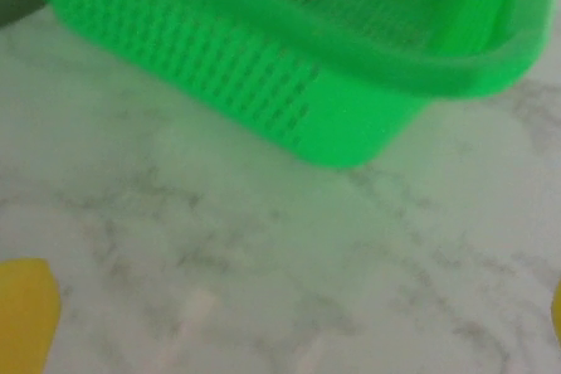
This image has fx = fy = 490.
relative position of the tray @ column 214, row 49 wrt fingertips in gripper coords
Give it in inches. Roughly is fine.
2 in to the left, 0 in up and 5 in forward

